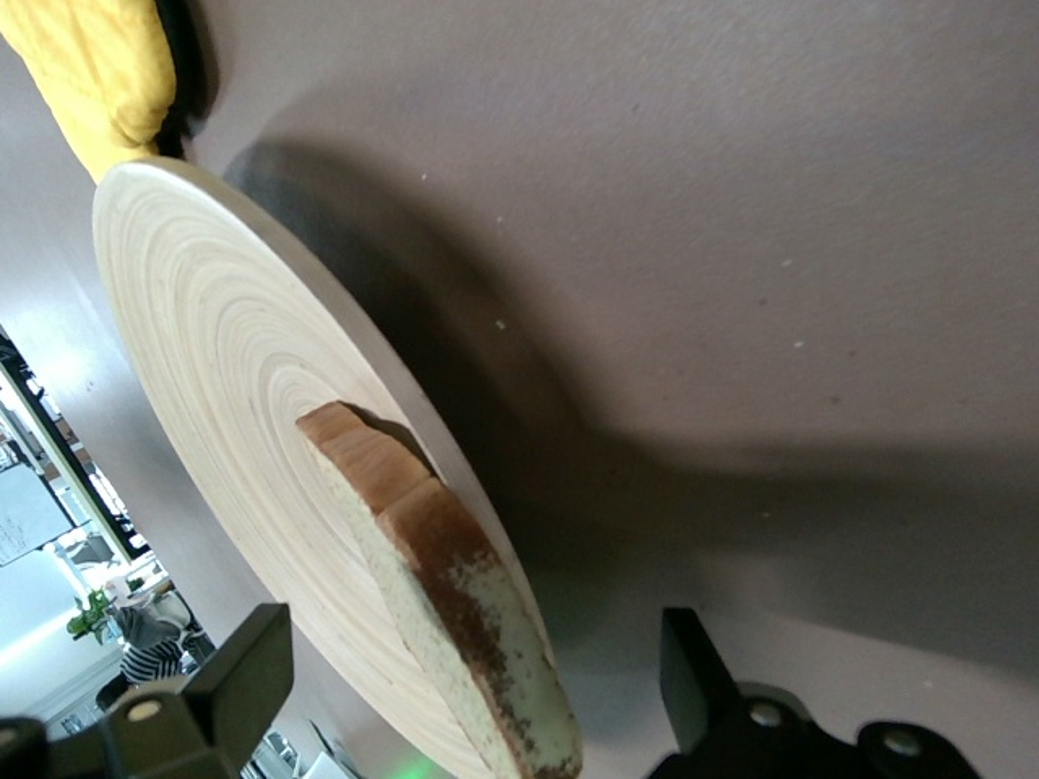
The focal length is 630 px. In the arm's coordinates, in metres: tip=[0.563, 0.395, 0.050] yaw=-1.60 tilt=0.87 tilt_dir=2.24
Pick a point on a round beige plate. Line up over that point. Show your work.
Round beige plate: at (244, 333)
Going straight down, the gripper lands at: (482, 620)
Error right in the picture ~ -0.168 m
Error up in the picture ~ 0.009 m
Picture right, in the arm's axes = (cos(yaw), sin(yaw)) = (cos(-1.60), sin(-1.60)) = (-0.029, -1.000)
Picture up, in the arm's axes = (-sin(yaw), cos(yaw)) = (1.000, -0.029)
Move = error right * picture right + error up * picture up = -0.168 * (-0.029, -1.000) + 0.009 * (1.000, -0.029) = (0.014, 0.168) m
Goal = tip + move = (0.563, 0.395) + (0.014, 0.168) = (0.577, 0.563) m
Length of the move = sqrt(0.014**2 + 0.168**2) = 0.169 m
Already lined up (within 0.02 m)? 0.169 >= 0.02, so no
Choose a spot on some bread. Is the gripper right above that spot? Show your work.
Bread: at (466, 628)
Going straight down, the gripper lands at: (482, 620)
Error right in the picture ~ 0.010 m, after correcting for the viewing angle (in raw pixels, the point is left of the landing spot)
Error up in the picture ~ 0.023 m
Picture right, in the arm's axes = (cos(yaw), sin(yaw)) = (cos(-1.60), sin(-1.60)) = (-0.029, -1.000)
Picture up, in the arm's axes = (-sin(yaw), cos(yaw)) = (1.000, -0.029)
Move = error right * picture right + error up * picture up = 0.010 * (-0.029, -1.000) + 0.023 * (1.000, -0.029) = (0.023, -0.011) m
Goal = tip + move = (0.563, 0.395) + (0.023, -0.011) = (0.586, 0.384) m
Length of the move = sqrt(0.023**2 + (-0.011)**2) = 0.025 m
Lined up (within 0.02 m)? 0.025 >= 0.02, so no
